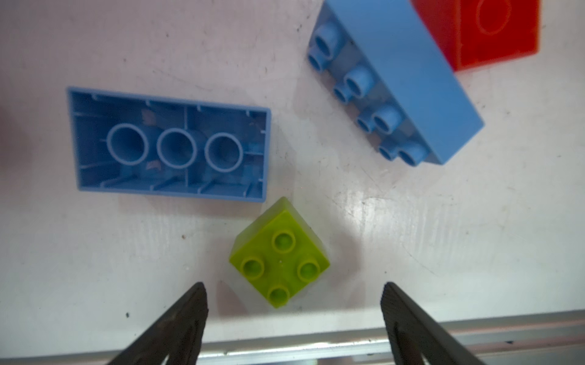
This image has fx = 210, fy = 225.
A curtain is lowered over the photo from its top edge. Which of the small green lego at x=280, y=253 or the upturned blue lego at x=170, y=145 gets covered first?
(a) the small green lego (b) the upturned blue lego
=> (b) the upturned blue lego
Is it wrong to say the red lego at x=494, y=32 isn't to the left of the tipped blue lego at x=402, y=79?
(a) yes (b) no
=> (b) no
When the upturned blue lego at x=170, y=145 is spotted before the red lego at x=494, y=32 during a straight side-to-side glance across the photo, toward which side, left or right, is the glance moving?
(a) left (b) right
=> (b) right
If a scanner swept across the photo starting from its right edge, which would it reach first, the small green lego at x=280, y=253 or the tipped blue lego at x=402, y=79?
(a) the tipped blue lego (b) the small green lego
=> (a) the tipped blue lego
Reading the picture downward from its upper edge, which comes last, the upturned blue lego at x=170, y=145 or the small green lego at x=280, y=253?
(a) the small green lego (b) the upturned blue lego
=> (a) the small green lego
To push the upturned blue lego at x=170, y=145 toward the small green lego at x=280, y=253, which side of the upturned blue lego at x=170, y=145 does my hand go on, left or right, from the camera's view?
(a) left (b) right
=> (a) left
